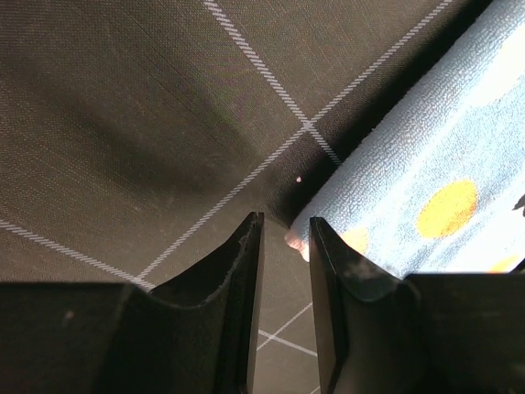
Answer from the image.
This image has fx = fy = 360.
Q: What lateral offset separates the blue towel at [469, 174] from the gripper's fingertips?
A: 10.6 cm right
